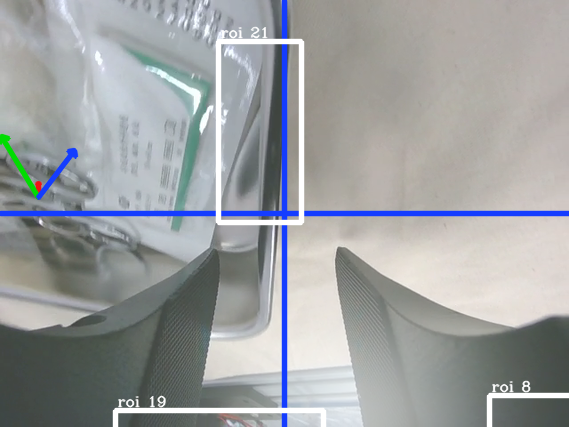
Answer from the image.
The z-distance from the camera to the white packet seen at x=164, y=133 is 13 cm.
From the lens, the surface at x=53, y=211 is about 17 cm away.
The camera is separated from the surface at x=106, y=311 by 8 cm.
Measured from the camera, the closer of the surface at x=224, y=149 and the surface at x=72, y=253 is the surface at x=224, y=149.
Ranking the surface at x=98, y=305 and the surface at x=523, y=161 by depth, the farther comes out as the surface at x=98, y=305.
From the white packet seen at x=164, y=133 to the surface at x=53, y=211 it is 8 cm.
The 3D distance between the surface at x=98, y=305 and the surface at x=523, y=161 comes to 19 cm.
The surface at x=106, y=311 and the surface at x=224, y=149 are 7 cm apart.
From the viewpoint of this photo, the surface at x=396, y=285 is 10 cm away.
